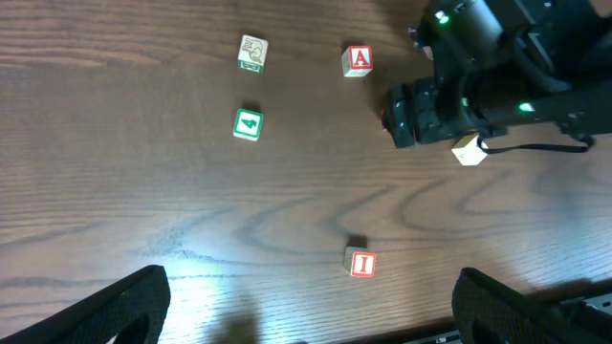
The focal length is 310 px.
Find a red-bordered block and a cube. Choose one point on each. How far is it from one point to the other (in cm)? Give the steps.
Red-bordered block: pixel (364, 258), depth ≈ 38.6 cm
Cube: pixel (250, 118), depth ≈ 35.9 cm
Gap across the image ≈ 21.7 cm
Depth gap = 38.6 - 35.9 = 2.7 cm
Total distance = √(gap across the image² + depth gap²) = √(21.7² + 2.7²) = 21.9 cm
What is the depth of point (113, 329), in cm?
7.1
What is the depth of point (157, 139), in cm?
36.7
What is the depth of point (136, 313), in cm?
7.9
